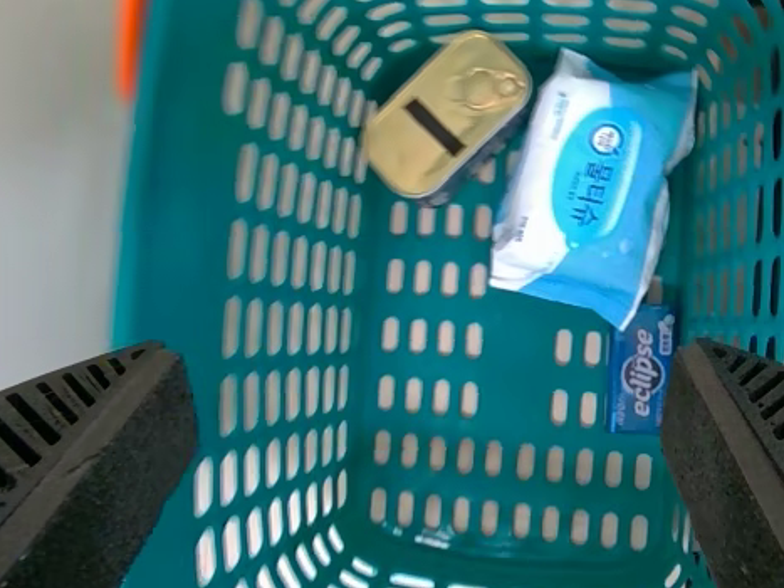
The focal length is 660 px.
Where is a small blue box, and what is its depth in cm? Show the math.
Position in the image: (642, 378)
Edges: (639, 431), (643, 304)
Size in pixels = √((643 − 639)² + (431 − 304)²) = 127 px
Actual size ≈ 7.3 cm
Depth = focal length × actual size / size in pixels = 660 × 7.3 / 127 = 37.9 cm
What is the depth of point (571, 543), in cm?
39.7
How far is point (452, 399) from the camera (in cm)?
41.2
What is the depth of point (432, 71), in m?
0.37
